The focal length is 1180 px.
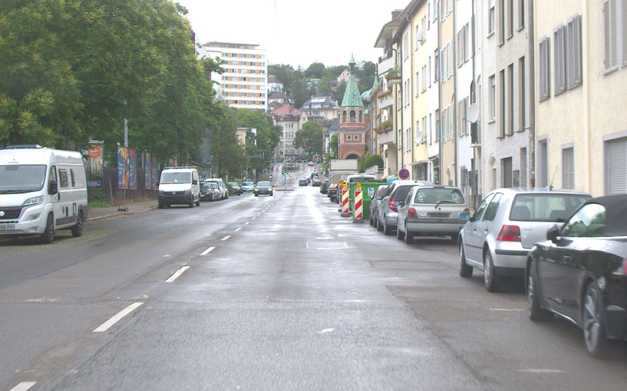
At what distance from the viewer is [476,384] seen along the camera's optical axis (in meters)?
8.78

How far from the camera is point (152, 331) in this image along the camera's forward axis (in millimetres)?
11615

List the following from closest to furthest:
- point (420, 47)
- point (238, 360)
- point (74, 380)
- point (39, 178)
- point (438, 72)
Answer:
1. point (74, 380)
2. point (238, 360)
3. point (39, 178)
4. point (438, 72)
5. point (420, 47)

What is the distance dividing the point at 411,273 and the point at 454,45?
44225 mm

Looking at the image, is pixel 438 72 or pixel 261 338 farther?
pixel 438 72

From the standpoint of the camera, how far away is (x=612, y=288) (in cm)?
921

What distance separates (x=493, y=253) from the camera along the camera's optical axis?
638 inches

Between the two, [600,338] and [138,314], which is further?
[138,314]

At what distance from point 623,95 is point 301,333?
18025 mm

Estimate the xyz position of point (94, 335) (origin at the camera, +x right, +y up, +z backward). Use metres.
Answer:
(-2.13, -1.35, -11.45)

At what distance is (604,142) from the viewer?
96.7 ft

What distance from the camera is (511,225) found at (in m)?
15.6

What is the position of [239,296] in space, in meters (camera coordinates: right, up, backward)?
(-0.95, -1.30, -15.20)

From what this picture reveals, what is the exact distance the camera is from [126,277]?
58.9ft

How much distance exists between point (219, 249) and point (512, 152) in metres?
19.6

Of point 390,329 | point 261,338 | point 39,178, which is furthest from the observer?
point 39,178

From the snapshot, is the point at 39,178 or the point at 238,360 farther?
the point at 39,178

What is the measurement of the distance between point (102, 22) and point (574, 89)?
545 inches

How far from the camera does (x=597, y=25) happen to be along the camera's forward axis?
29.7m

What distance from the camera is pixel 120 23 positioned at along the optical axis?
3937 centimetres

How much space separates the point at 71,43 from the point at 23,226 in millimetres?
8282

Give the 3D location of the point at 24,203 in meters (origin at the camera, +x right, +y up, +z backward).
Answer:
(-7.12, -0.20, -28.94)

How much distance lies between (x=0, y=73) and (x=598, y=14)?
18260 millimetres
